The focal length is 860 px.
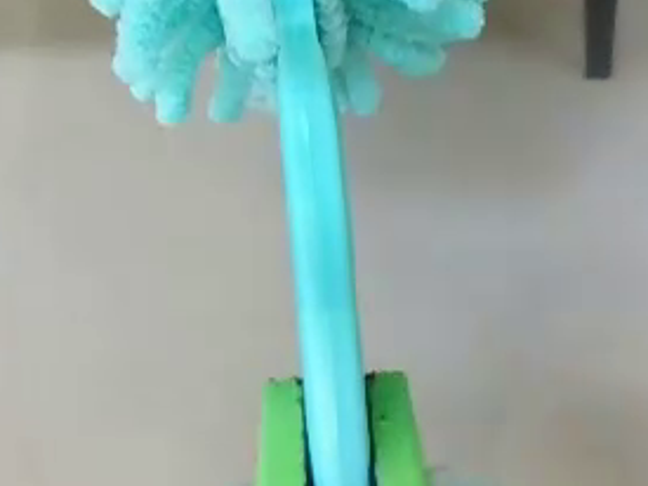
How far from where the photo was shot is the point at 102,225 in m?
0.411

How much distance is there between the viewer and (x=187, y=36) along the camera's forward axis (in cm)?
13.3

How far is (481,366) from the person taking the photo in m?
0.361

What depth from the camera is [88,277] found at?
1.350 feet

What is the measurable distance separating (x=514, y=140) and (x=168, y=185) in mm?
161

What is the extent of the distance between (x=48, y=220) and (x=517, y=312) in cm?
23.5

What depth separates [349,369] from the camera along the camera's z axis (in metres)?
0.122

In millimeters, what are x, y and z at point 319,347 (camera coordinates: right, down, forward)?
(-1, 15, 122)

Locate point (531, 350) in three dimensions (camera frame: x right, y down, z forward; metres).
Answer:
(0.087, 0.046, 0.353)

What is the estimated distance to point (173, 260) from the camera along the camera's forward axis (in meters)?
0.395

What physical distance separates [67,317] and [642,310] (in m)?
0.270

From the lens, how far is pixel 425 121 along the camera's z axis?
381 millimetres

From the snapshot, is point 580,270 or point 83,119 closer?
point 580,270

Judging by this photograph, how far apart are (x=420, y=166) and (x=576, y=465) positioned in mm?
147

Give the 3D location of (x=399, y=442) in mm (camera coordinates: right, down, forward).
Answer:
(11, 29, 123)

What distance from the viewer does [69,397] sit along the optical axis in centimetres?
40.9

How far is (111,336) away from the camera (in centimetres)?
40.4

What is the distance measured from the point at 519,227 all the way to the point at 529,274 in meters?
0.021

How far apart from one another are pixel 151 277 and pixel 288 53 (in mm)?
289
